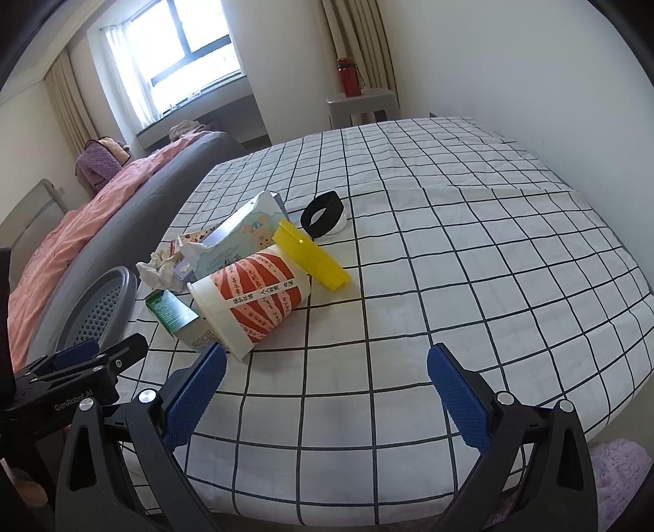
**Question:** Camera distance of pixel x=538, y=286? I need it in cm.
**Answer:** 16.5cm

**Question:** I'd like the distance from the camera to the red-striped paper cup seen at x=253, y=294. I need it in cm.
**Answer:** 16.8cm

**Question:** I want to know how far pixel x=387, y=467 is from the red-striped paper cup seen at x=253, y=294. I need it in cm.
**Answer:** 14.3cm

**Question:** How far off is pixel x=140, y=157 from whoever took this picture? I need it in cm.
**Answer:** 190.1cm

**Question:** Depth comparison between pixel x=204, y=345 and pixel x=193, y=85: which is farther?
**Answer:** pixel x=193, y=85

